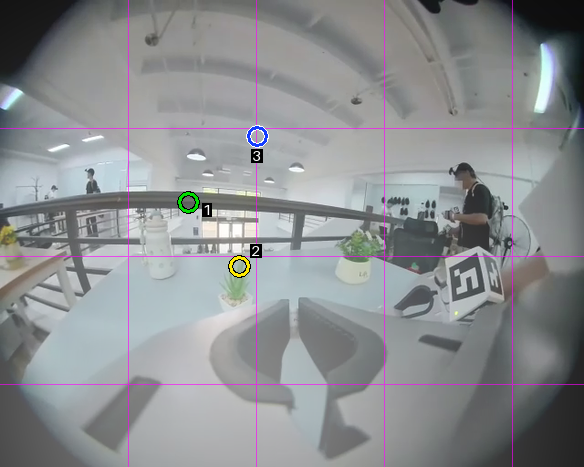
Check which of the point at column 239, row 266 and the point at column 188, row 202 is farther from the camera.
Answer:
the point at column 188, row 202
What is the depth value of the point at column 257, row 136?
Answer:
approx. 12.8 feet
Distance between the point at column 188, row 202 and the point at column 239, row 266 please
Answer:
approx. 1.6 feet
